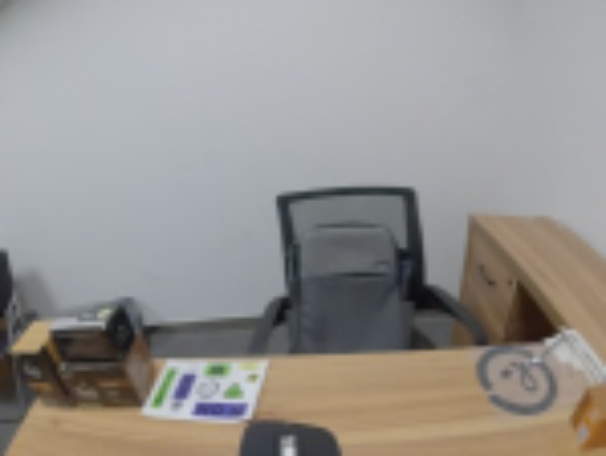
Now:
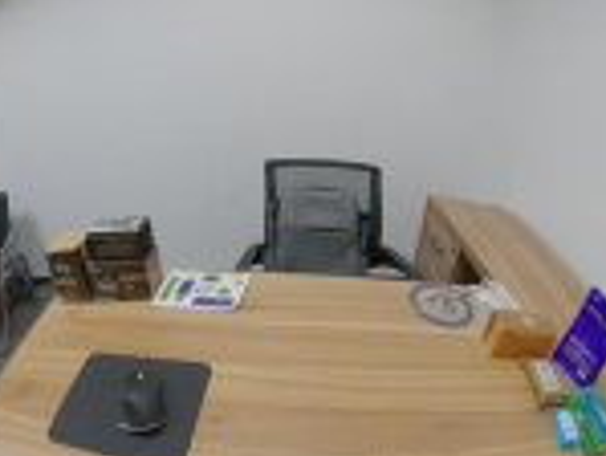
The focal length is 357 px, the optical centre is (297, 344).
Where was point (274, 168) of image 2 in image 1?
[289, 204]
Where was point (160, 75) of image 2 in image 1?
[149, 107]
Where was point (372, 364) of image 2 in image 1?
out of view
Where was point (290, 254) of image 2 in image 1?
[319, 312]
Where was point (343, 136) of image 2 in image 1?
[364, 155]
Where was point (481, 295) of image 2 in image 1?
[560, 352]
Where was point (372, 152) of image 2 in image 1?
[398, 170]
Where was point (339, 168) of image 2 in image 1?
[366, 197]
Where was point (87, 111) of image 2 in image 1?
[77, 156]
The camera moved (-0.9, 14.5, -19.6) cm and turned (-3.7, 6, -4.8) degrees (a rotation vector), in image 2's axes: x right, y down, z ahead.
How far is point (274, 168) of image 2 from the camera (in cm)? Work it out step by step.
In image 1: (289, 204)
Lens distortion: too large to triangulate
Depth by eye: about 115.8 cm
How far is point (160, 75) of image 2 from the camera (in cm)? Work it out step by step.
In image 1: (149, 107)
Lens distortion: too large to triangulate
Depth by eye: about 129.4 cm
